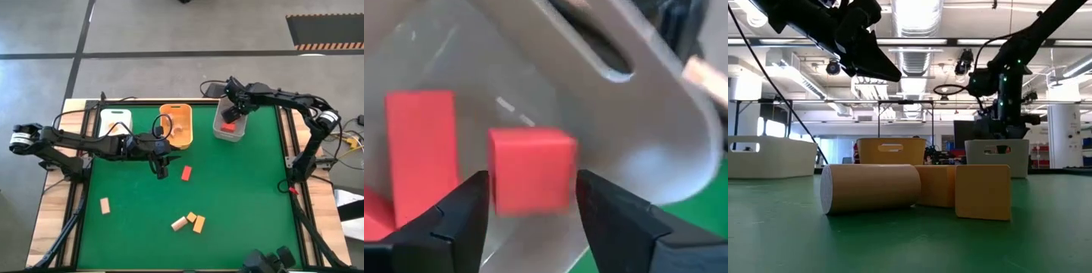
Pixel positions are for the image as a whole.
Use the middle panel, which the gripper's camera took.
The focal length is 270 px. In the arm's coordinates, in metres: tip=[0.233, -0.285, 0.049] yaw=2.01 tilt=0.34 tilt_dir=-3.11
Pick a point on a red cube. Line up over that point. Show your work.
Red cube: pixel (532, 170)
Going straight down, the gripper lands at: (540, 184)
Offset right in the picture ~ -0.004 m
Offset up in the picture ~ 0.006 m
Picture right, in the arm's axes = (cos(yaw), sin(yaw)) = (cos(2.01), sin(2.01)) = (-0.425, 0.905)
Picture up, in the arm's axes = (-sin(yaw), cos(yaw)) = (-0.905, -0.425)
Move = offset right * picture right + offset up * picture up = -0.004 * (-0.425, 0.905) + 0.006 * (-0.905, -0.425) = (-0.004, -0.006) m
Target = tip + move = (0.233, -0.285) + (-0.004, -0.006) = (0.229, -0.291) m
Length of the move = sqrt((-0.004)**2 + (-0.006)**2) = 0.007 m
Lined up before moving (within 0.02 m)? 0.007 < 0.02, so yes
